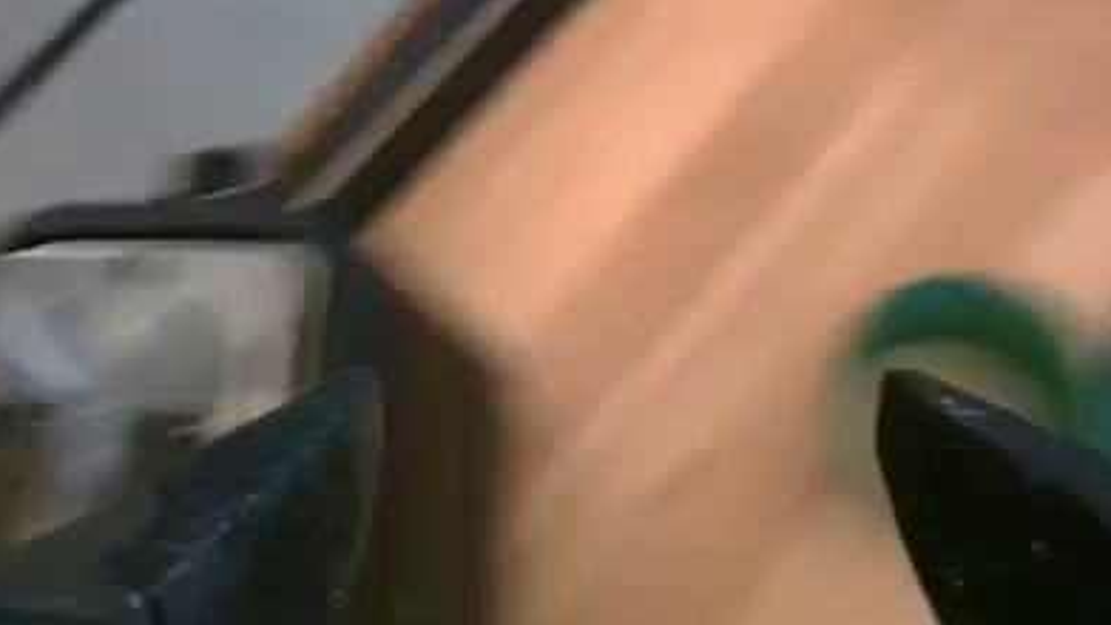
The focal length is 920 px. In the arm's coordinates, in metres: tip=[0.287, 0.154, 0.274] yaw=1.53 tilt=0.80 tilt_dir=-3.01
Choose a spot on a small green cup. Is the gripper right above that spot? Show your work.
Small green cup: pixel (961, 336)
Spot straight below the gripper: (697, 588)
Error right in the picture ~ 0.097 m
Error up in the picture ~ 0.072 m
Picture right, in the arm's axes = (cos(yaw), sin(yaw)) = (cos(1.53), sin(1.53)) = (0.041, 0.999)
Picture up, in the arm's axes = (-sin(yaw), cos(yaw)) = (-0.999, 0.041)
Move = error right * picture right + error up * picture up = 0.097 * (0.041, 0.999) + 0.072 * (-0.999, 0.041) = (-0.068, 0.100) m
Target = tip + move = (0.287, 0.154) + (-0.068, 0.100) = (0.219, 0.254) m
Length of the move = sqrt((-0.068)**2 + 0.100**2) = 0.121 m
Lined up (within 0.02 m)? 0.121 >= 0.02, so no
